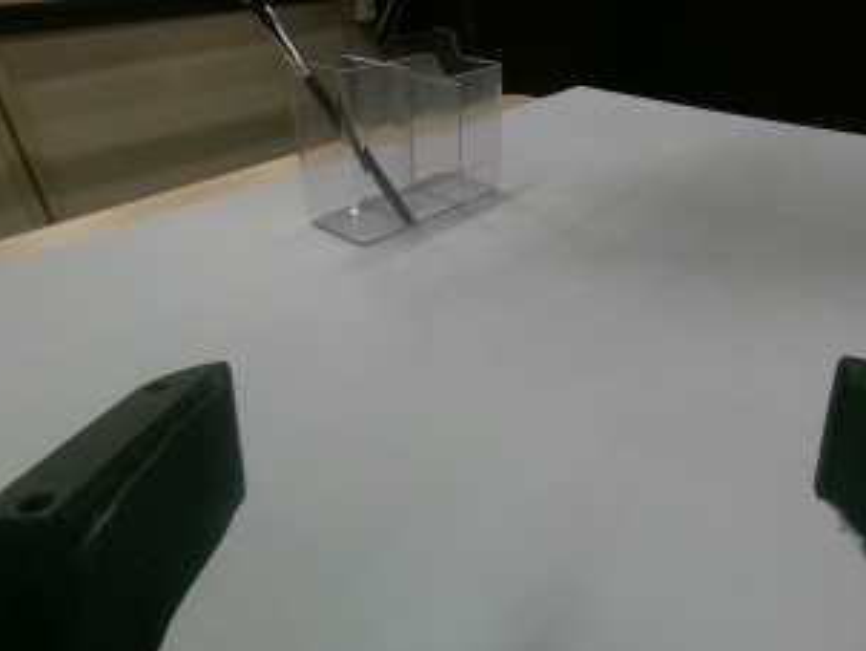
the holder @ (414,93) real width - 5.1 inches
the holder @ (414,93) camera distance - 13.9 inches
